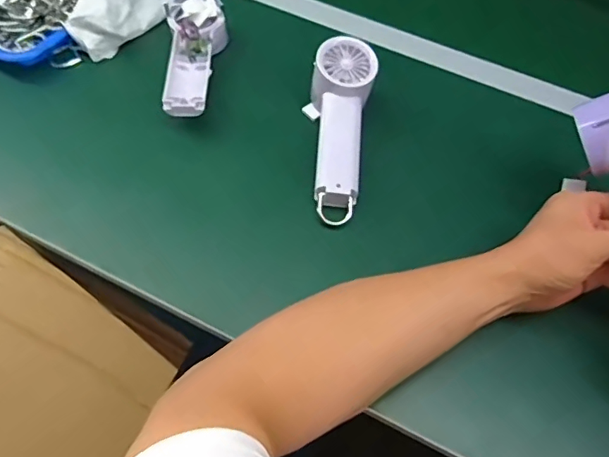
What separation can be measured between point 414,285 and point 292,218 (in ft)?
0.79

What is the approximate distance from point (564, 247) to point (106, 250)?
445 mm

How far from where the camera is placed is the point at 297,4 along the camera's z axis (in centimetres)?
65.4

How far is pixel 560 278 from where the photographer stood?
1.187 feet

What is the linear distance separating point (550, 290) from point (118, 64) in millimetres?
517

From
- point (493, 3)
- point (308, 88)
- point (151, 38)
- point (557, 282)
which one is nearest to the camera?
point (557, 282)

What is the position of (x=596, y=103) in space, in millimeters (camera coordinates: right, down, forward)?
(239, -102, 392)

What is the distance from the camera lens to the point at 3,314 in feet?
1.55

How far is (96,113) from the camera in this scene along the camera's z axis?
22.15 inches

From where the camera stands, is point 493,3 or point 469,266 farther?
point 493,3

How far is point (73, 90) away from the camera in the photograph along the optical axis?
0.57 meters

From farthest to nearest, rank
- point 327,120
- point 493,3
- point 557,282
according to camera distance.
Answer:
point 493,3
point 327,120
point 557,282

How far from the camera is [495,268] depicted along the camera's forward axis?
0.38 metres

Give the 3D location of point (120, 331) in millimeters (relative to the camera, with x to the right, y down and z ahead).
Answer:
(-187, 105, 526)

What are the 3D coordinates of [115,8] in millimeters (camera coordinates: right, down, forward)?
(-217, -253, 593)

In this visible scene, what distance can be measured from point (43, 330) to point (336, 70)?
0.38m

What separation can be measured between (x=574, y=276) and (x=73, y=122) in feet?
1.69

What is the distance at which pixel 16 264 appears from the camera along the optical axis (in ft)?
1.60

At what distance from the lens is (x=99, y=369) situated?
0.51 metres

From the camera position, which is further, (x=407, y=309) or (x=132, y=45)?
(x=132, y=45)

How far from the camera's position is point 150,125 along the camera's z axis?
1.851 ft

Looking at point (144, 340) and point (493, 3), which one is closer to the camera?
point (144, 340)

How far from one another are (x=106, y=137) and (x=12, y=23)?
19.4 centimetres
